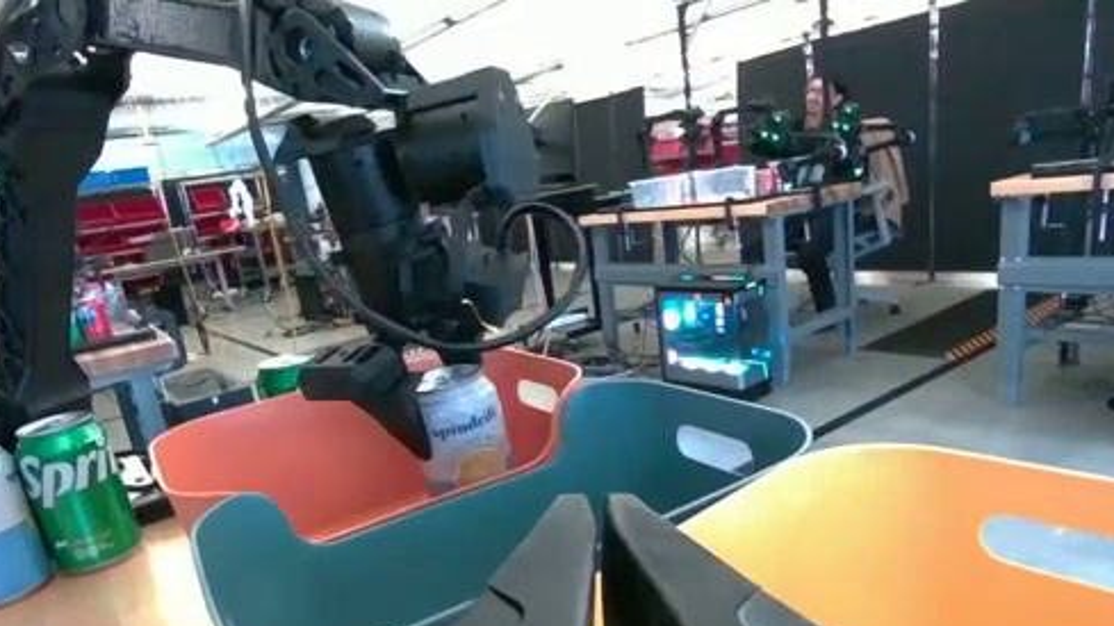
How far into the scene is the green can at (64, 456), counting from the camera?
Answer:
Roughly 57.1 cm.
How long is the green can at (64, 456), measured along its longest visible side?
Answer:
Roughly 12.5 cm.
